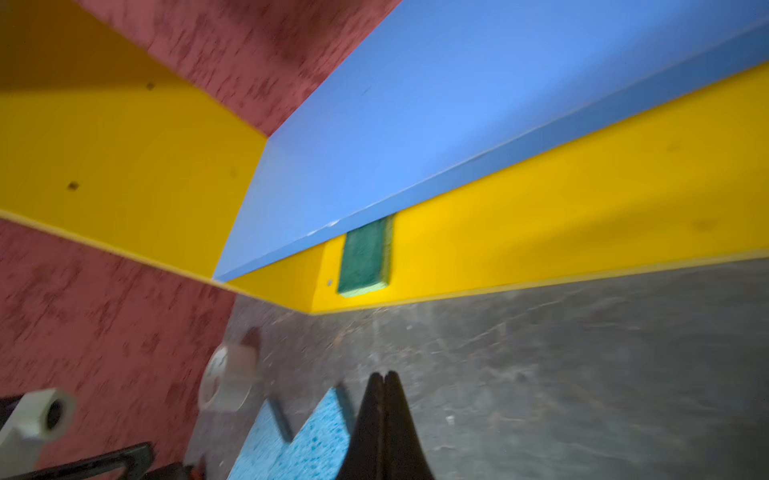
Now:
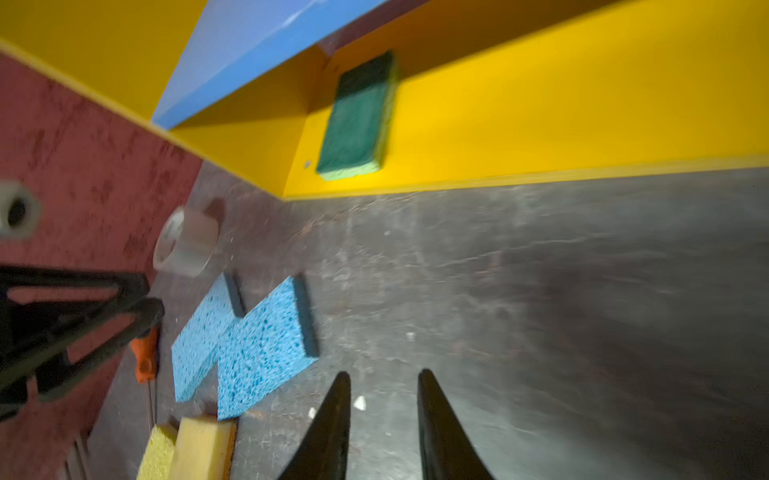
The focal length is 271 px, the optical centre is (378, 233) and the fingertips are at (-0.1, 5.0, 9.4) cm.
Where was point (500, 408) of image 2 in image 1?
[545, 471]
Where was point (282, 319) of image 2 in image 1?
[330, 432]
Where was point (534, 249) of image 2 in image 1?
[529, 314]
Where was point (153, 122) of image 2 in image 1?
[214, 279]
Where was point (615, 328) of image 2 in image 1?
[611, 368]
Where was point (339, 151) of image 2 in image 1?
[354, 274]
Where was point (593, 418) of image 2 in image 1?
[622, 457]
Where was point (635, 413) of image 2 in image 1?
[651, 441]
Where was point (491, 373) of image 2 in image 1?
[528, 437]
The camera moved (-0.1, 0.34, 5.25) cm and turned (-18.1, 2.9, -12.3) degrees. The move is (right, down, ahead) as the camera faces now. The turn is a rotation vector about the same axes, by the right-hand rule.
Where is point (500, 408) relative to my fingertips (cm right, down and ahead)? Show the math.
Match in image 1: (545, 471)
Lens distortion: small
Without the rotation = (545, 471) rotated by (18.1, -2.9, 12.3) degrees = (462, 367)
Disparity in y = 367 - 408 = -41 px
Pixels from centre = 367 - 233 = 134 px
Depth = (focal length × move down - pixels from centre × move ahead) / disparity = (271 × 0.34 - 134 × 5.25) / (-41) = (92.14 - 703.5) / (-41) = -611.36 / (-41) = 14.9 cm
Right of the camera ≈ 6.7 cm
Down from the camera ≈ 9.1 cm
Offset = (right, down, depth) - fingertips = (6.7, 9.1, 14.9) - (-0.1, 5.0, 9.4) = (6.8, 4.1, 5.5) cm
Between the fingers? no
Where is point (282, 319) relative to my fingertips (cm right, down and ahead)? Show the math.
Match in image 1: (330, 432)
Lens distortion: small, but non-square pixels can throw off triangulation
Depth by eye ≈ 24.5 cm
Right of the camera ≈ -8.8 cm
Down from the camera ≈ 7.3 cm
Offset = (right, down, depth) - fingertips = (-8.8, 7.3, 24.5) - (-0.1, 5.0, 9.4) = (-8.7, 2.3, 15.1) cm
Between the fingers? no
